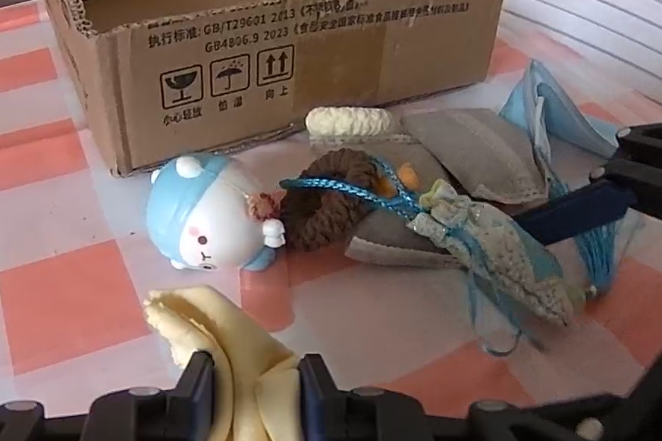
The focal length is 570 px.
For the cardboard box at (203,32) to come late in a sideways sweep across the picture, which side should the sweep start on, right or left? right
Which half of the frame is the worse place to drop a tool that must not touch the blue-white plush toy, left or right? left
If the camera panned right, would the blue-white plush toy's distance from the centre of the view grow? yes
